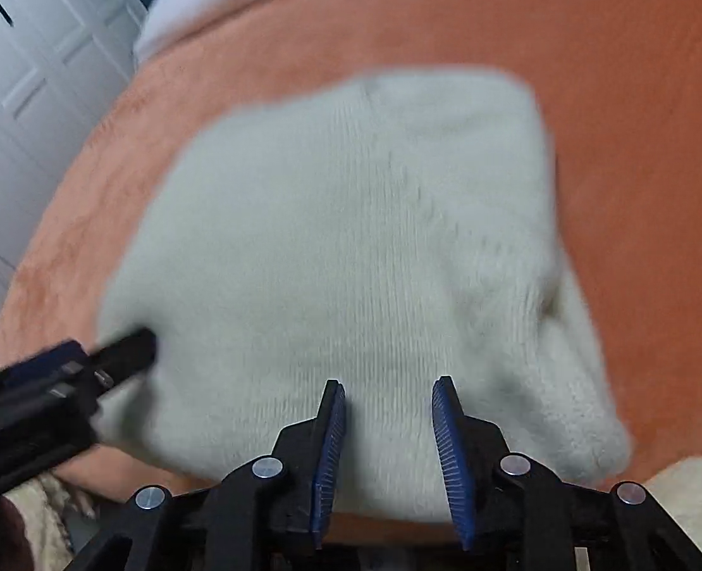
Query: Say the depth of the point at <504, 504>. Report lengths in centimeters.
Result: 6.3 centimeters
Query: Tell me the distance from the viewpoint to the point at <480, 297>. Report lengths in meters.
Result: 0.130 meters
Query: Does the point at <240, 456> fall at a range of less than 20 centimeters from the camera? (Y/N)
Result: Y
